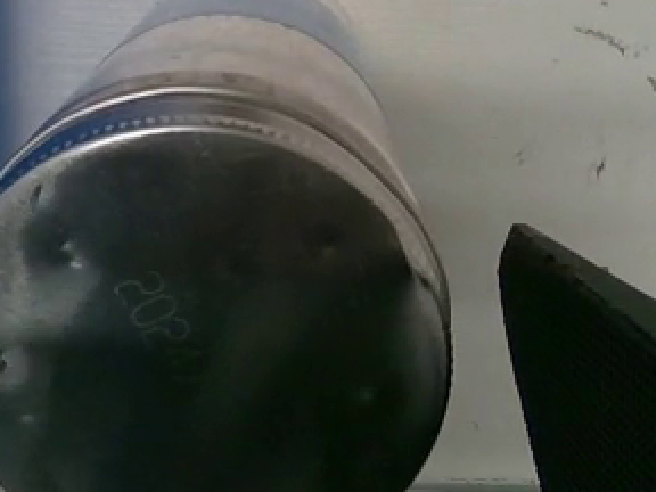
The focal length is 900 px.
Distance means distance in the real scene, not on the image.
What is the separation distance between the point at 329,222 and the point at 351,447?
0.091 feet

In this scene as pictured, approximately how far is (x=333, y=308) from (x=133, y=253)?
0.87 inches

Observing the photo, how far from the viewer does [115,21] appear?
0.747 ft

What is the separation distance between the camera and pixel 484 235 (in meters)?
0.258

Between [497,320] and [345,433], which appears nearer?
[345,433]

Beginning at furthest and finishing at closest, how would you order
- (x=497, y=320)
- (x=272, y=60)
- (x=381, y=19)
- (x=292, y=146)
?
(x=497, y=320) → (x=381, y=19) → (x=272, y=60) → (x=292, y=146)

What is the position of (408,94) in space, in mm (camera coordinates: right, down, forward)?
(22, -41, 240)

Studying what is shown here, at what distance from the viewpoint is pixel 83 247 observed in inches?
3.67

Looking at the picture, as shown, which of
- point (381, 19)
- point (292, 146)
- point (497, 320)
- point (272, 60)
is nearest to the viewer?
point (292, 146)

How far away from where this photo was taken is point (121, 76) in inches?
4.16

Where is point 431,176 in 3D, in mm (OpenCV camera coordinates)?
(28, -20, 250)

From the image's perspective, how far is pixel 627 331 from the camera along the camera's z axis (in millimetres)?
103

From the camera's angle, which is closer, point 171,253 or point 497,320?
point 171,253

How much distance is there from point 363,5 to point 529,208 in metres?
0.075

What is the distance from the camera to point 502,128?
0.804 ft

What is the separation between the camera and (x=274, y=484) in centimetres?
10.6

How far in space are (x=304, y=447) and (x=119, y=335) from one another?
0.97 inches

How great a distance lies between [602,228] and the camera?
10.19 inches

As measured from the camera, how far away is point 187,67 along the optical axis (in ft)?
0.345

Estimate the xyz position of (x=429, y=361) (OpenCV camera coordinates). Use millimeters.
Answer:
(11, 12, 102)

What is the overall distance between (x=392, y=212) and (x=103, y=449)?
1.68 inches

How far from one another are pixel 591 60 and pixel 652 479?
0.163 meters

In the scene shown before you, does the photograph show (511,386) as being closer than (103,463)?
No
